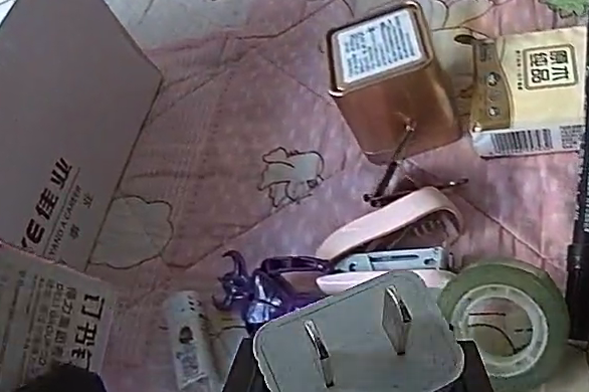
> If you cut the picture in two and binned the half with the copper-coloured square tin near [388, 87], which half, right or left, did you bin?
right
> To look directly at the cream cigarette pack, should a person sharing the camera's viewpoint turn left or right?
right
